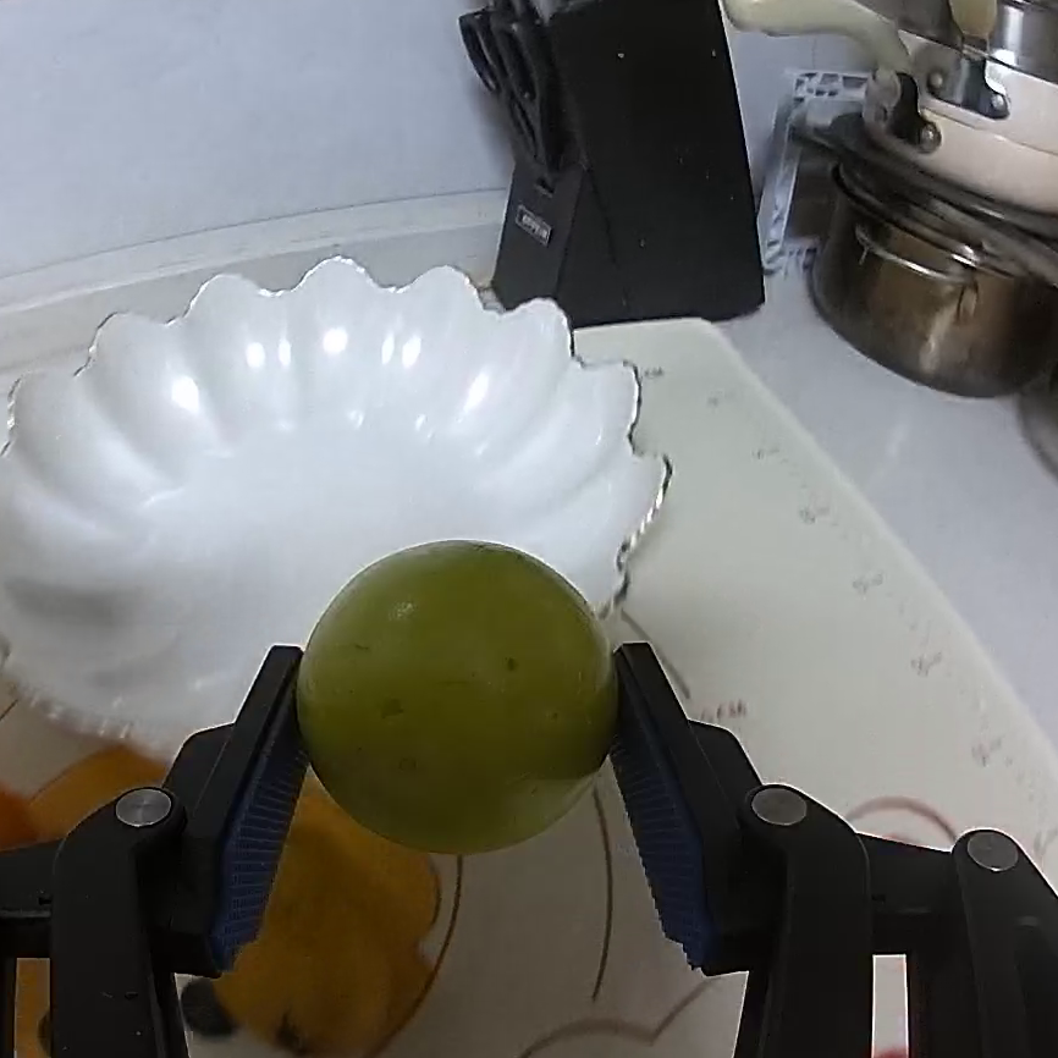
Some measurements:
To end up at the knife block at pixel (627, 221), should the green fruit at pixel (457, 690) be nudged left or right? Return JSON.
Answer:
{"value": "right"}
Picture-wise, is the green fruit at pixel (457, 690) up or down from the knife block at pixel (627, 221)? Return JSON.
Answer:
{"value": "down"}
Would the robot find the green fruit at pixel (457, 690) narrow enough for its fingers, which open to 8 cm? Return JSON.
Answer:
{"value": true}
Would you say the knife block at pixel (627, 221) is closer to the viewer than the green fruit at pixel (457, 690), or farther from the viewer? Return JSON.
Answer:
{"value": "farther"}
